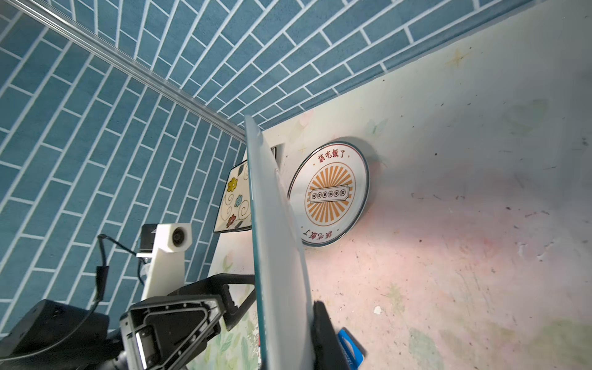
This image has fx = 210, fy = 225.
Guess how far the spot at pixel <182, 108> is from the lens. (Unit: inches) Estimated at 27 inches.
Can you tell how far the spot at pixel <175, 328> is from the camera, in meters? I'd say 0.17 meters.
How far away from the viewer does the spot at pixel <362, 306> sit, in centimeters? I'd estimate 31 centimeters.
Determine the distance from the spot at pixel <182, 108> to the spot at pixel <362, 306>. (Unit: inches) About 29 inches.
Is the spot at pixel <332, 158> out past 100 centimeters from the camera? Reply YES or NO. NO
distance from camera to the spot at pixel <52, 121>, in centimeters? Approximately 50 centimeters.
